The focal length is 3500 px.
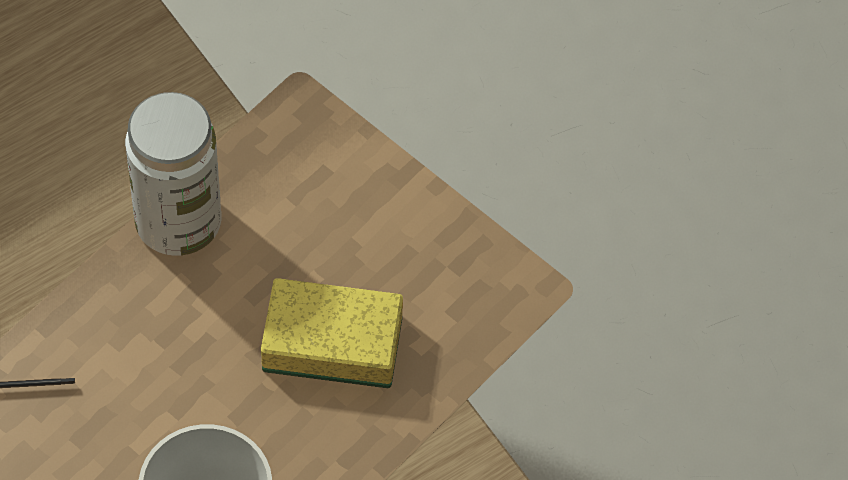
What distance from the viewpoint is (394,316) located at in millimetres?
2473

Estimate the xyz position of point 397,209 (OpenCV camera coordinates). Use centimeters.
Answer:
(-1.9, -2.2, 255.3)

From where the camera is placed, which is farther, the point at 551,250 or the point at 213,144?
the point at 551,250

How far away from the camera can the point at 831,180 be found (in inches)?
136.87

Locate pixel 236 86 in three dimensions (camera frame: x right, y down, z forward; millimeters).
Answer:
(-188, -154, 3520)

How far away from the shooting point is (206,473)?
2.403m

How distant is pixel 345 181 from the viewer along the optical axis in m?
2.564

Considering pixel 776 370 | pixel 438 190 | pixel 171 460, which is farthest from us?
pixel 776 370

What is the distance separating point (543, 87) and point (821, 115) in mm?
280

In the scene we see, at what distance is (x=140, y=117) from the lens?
2431 millimetres

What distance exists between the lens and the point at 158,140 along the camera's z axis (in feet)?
7.948

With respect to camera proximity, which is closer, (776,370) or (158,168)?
(158,168)

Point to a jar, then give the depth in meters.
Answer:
(173,174), 2.429 meters

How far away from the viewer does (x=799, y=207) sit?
346.1 cm

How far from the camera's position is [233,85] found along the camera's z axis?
3.520m

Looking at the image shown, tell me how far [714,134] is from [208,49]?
517 millimetres

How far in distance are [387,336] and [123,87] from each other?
0.300 meters

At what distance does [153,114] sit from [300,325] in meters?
0.182
